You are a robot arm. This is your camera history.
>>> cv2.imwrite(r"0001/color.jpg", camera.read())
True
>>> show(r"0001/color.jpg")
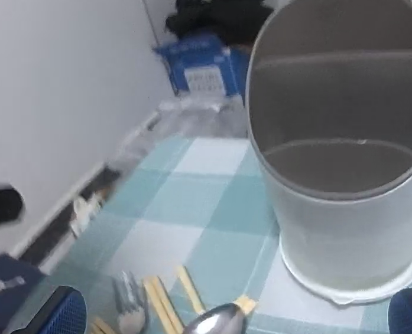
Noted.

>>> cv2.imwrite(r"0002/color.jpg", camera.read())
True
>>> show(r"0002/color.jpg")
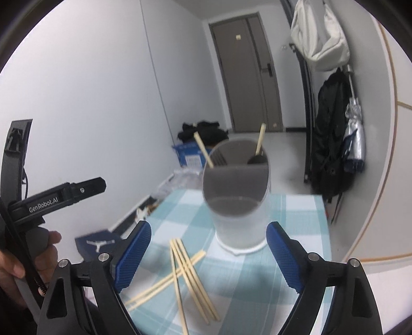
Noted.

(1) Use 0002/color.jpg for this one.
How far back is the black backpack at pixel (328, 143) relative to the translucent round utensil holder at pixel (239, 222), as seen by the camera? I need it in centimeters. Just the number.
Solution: 19.6
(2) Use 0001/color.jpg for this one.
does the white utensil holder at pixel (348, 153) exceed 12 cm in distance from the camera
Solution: yep
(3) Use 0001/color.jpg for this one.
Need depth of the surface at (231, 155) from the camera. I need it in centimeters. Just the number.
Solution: 39.8
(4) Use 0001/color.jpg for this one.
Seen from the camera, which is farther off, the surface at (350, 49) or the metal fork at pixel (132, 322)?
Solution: metal fork at pixel (132, 322)
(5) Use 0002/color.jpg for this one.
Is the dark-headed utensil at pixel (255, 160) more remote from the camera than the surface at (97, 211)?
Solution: nope
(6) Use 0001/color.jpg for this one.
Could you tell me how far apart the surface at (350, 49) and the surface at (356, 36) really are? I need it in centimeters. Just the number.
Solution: 0.9
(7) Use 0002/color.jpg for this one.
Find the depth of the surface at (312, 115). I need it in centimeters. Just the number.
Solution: 87.2
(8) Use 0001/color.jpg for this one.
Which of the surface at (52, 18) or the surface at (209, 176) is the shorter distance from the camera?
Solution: surface at (209, 176)
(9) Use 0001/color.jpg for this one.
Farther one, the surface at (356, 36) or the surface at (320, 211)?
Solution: surface at (356, 36)
